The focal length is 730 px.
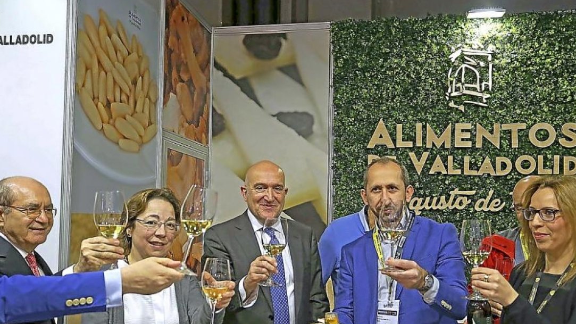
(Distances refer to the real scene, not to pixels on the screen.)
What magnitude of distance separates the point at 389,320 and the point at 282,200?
80 cm

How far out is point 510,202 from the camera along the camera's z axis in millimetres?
6763

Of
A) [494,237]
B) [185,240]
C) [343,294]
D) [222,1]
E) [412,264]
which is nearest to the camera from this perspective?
[412,264]

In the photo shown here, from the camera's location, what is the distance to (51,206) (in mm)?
3123

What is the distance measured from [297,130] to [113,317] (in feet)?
15.0

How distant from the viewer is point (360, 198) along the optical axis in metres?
7.03

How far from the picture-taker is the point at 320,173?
23.5ft

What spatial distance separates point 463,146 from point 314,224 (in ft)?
5.29

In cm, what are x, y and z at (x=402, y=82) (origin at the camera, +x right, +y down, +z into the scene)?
(111, -77, 707)

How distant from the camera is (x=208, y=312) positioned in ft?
9.66

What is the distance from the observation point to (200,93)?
7.16m

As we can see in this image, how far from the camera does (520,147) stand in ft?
22.4

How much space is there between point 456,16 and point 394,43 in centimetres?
63

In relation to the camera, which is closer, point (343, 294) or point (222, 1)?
point (343, 294)

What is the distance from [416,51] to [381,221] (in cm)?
437

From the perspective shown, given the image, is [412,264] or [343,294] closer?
[412,264]

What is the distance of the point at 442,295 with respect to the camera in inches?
126

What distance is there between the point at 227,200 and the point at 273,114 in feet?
3.22

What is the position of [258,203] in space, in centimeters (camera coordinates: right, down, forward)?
(-15, 21, 365)

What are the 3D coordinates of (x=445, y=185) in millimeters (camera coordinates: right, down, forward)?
(1497, 227, 6911)

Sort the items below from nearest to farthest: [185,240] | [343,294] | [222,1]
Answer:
[343,294], [185,240], [222,1]

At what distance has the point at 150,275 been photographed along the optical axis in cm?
200
